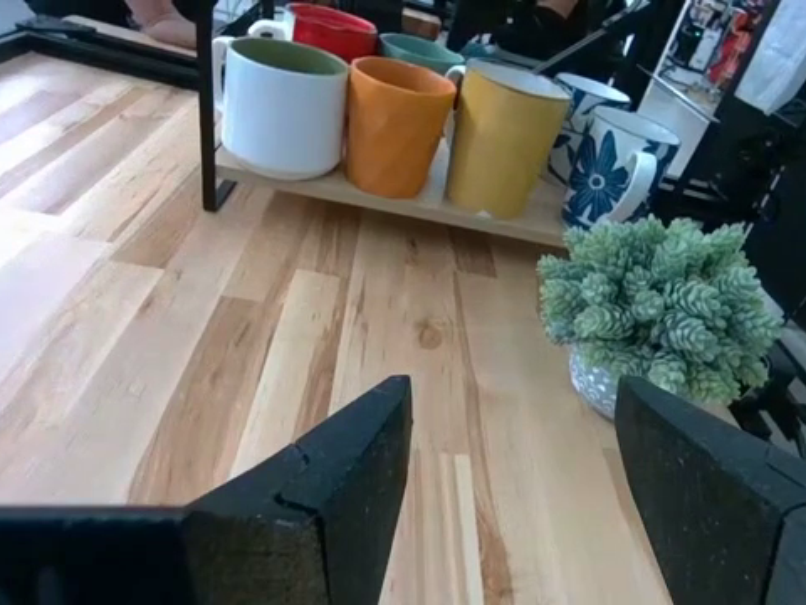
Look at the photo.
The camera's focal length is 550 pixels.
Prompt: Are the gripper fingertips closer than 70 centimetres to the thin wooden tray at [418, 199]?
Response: yes

